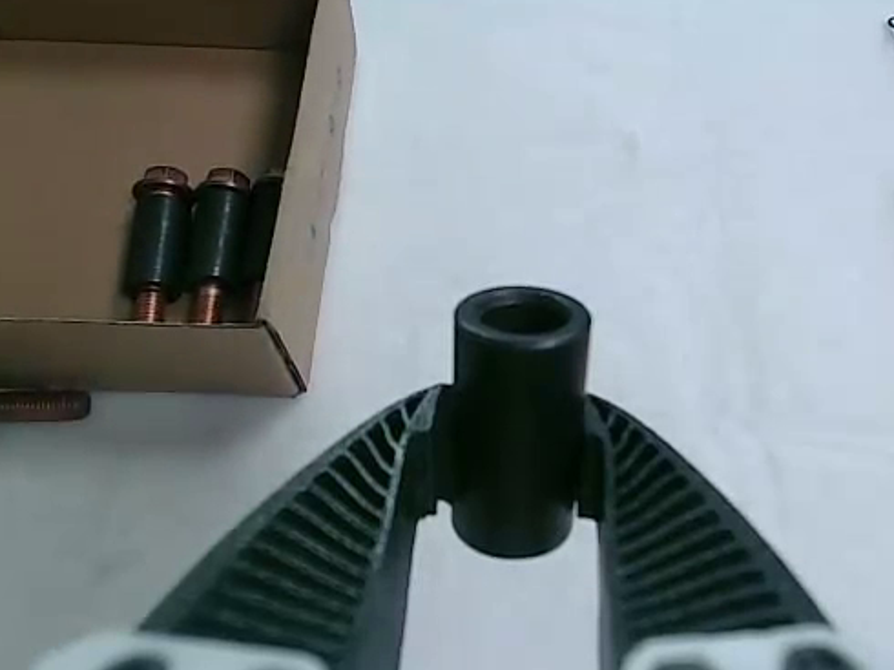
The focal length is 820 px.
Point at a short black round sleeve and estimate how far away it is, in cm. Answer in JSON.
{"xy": [520, 408], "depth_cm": 12.2}
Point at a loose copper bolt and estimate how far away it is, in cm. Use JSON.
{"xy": [15, 402], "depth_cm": 25.7}
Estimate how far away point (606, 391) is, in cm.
27.7
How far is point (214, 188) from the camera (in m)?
0.286
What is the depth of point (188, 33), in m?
0.329
